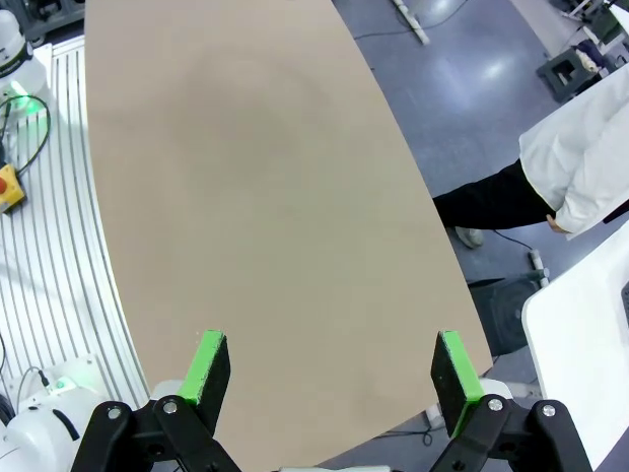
> Distance of the surface at <336, 197> from camera < 300 mm? True or false?
false
> Which of these two is further from the camera: the surface at <395, 69>, the surface at <405, 278>?
surface at <395, 69>
> What depth would a depth sensor at the camera report for the surface at <436, 317> in millimeters? Roughly is fine. Number only.
646
> Between the surface at <405, 278> and the surface at <436, 317>, what's the distance in millimeters? Roughly is fine. Number only.
97
